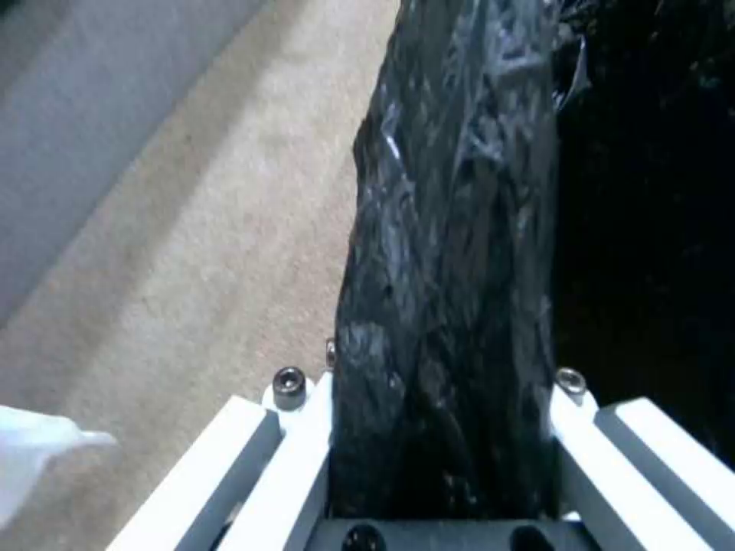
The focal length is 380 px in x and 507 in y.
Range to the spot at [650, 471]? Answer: 7.2 centimeters.
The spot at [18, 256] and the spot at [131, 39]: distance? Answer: 18.0 centimeters.
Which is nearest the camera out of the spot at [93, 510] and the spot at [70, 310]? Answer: The spot at [93, 510].
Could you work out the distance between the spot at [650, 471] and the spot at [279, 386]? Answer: 8.1 centimeters.
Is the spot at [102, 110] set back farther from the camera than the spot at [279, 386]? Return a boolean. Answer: True
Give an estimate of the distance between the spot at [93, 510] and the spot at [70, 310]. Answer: 15.5 centimeters.
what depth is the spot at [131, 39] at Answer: 34.1 centimeters.
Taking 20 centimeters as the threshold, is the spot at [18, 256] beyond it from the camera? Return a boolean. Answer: True
